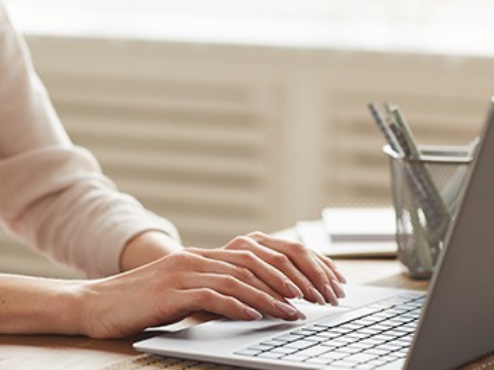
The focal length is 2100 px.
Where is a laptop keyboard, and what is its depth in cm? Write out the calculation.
Position in the image: (349, 337)
Endpoints: (234, 352), (416, 322)
Span in pixels = √((416 - 234)² + (352 - 322)²) = 184 px
Actual span ≈ 15.4 cm
Depth = focal length · actual span / span in pixels = 2100 · 15.4 / 184 = 175.8 cm
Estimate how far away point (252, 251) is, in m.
1.87
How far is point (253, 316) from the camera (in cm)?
180.3
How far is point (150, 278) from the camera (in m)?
1.82
